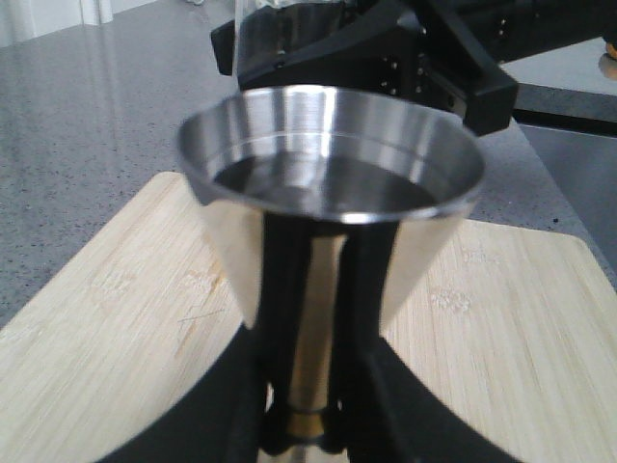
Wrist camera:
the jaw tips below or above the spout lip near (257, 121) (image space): below
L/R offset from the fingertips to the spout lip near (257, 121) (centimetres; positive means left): 0.9
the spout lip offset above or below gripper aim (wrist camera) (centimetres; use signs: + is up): 5.6
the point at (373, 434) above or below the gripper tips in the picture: below
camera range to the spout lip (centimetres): 9.0
